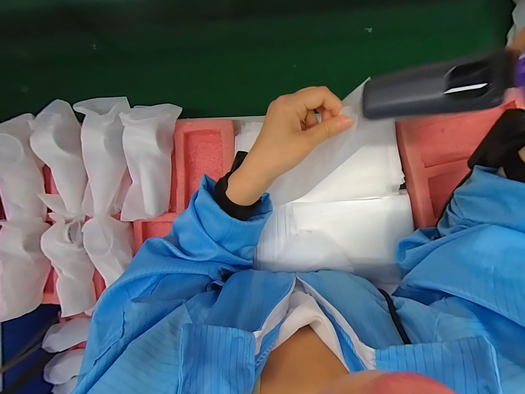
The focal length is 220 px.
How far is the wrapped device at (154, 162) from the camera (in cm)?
37.0
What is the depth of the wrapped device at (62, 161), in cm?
36.7
